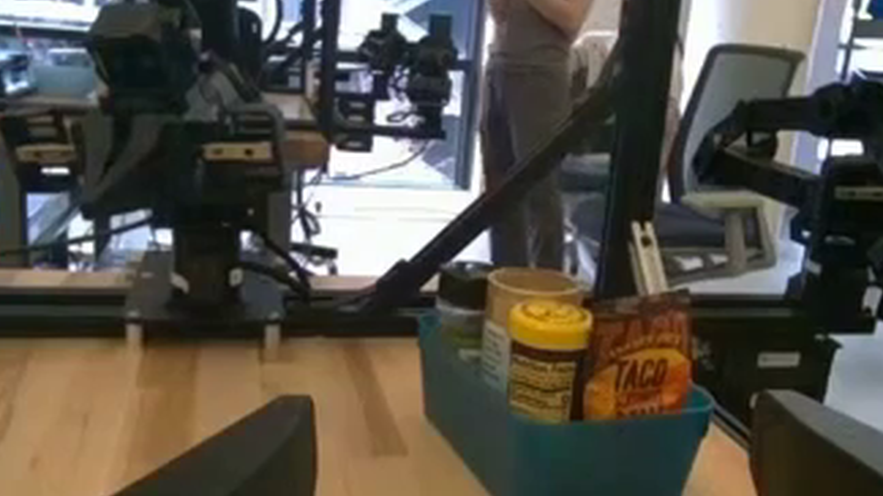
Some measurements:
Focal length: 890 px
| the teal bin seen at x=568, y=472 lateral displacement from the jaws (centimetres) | right by 4 |
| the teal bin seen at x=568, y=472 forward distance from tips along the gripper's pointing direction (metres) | 0.31 |
